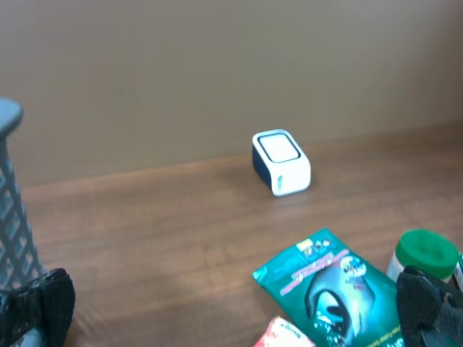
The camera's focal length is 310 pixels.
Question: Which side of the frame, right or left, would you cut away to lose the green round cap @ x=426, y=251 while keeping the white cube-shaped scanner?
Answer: right

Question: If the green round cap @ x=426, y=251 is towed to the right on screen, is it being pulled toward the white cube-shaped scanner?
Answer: no

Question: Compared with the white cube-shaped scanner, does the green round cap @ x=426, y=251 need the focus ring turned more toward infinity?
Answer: no

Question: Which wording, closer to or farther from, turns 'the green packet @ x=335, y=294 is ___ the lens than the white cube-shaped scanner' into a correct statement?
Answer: closer to

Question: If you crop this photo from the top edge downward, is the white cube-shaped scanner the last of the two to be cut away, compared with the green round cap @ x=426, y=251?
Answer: no

